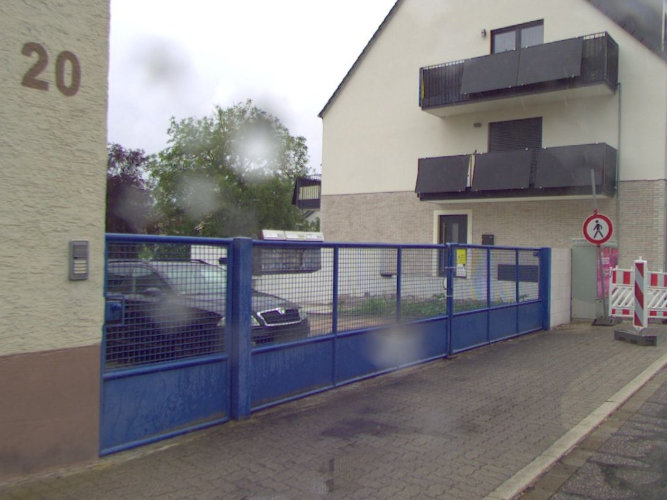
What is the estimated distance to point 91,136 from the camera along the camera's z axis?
12.9ft

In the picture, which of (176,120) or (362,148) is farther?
(176,120)

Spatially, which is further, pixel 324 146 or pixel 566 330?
pixel 324 146

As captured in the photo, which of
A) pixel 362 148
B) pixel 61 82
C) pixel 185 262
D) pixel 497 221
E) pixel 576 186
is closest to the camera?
pixel 61 82

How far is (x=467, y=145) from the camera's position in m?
20.1

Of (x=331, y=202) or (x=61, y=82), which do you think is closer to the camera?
(x=61, y=82)

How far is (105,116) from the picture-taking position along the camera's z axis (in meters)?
4.03

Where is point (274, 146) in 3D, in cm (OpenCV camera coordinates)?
(-448, -761, 4566)

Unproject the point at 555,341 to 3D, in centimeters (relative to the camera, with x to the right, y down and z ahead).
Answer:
(353, 140, 964)

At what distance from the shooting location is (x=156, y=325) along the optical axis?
4483 millimetres

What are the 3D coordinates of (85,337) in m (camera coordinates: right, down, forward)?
(-3.79, 1.29, 9.15)

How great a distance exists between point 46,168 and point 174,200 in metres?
47.1

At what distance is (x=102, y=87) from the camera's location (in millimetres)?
3991

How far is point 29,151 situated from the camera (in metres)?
3.65

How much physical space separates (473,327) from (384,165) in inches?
545

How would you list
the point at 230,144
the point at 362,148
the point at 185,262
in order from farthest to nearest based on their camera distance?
the point at 230,144 → the point at 362,148 → the point at 185,262

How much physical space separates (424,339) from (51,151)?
17.4 ft

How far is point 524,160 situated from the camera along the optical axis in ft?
57.1

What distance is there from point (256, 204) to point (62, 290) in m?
39.7

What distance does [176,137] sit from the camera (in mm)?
46847

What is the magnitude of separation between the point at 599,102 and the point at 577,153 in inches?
84.6

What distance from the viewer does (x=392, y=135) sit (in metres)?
21.9

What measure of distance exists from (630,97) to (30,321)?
1741 cm
